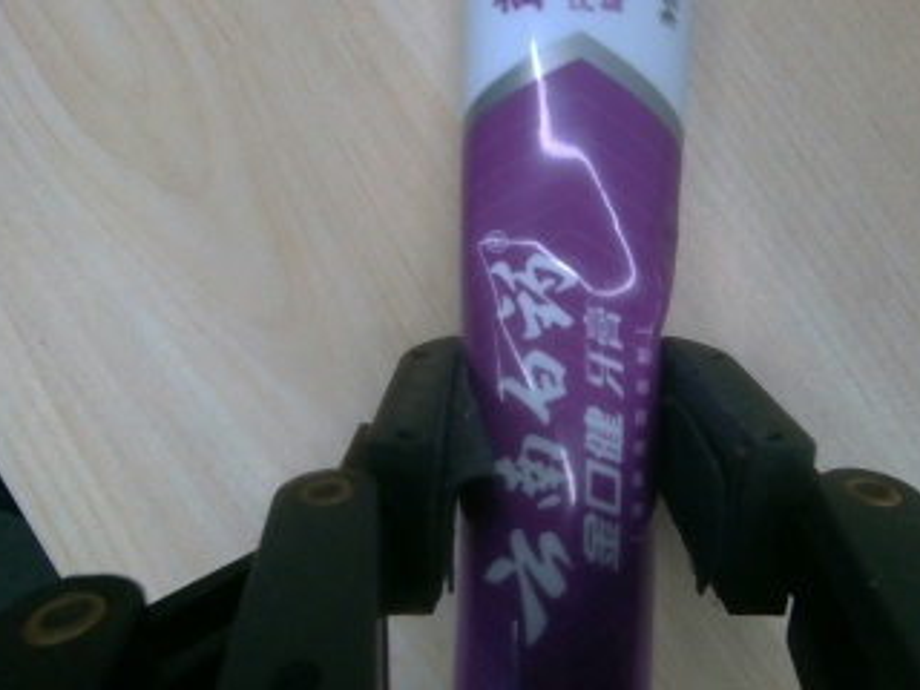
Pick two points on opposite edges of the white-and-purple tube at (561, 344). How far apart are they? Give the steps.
Physical size ≈ 2.6 cm
Endpoints: (465, 342), (655, 346)
Size in the image = sqrt((655 - 465)^2 + (346 - 342)^2) = 190 px
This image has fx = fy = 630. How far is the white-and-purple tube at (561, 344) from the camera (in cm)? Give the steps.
Distance = focal length * physical size / size in the image = 630 * 2.6 / 190 = 8.6 cm
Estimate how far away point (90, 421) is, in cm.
12.3
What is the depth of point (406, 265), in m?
0.119
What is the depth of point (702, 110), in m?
0.115
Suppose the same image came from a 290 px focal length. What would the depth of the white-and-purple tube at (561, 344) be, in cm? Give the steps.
Distance = focal length * physical size / size in the image = 290 * 2.6 / 190 = 4.0 cm
